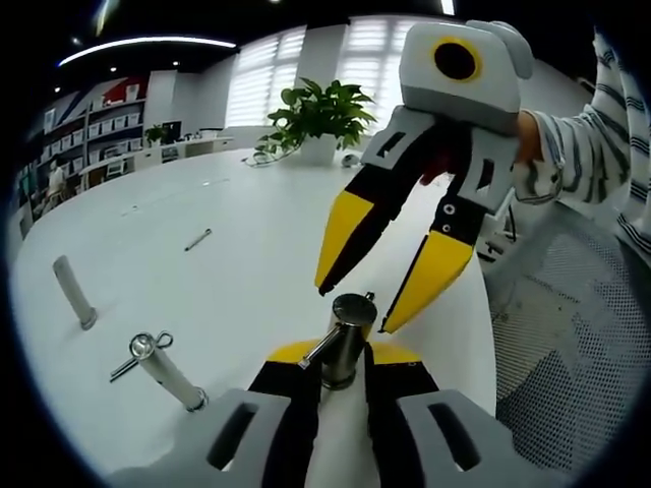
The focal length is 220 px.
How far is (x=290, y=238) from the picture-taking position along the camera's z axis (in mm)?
266

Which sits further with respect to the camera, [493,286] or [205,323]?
[493,286]

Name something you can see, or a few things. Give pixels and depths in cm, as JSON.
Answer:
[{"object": "potted plant", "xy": [317, 113], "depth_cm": 66.8}]

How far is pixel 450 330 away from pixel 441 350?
1.05 inches

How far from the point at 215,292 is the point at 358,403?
14.4 cm

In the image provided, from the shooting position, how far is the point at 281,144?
0.664 metres

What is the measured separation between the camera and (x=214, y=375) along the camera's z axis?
10.1 centimetres

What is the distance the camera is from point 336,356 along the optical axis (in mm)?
95

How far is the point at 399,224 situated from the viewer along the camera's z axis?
370 millimetres

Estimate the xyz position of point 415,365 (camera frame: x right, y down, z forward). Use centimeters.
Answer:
(3.1, 4.9, 7.6)

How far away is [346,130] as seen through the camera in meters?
0.735

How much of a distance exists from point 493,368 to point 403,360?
0.412 feet

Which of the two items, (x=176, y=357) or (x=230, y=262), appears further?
(x=230, y=262)

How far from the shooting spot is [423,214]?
45.1 cm

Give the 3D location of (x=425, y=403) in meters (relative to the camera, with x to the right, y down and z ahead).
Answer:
(0.027, 0.049, 0.051)

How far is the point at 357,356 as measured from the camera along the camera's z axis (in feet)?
0.332

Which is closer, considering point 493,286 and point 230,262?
point 230,262

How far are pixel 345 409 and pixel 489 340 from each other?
15.1 cm
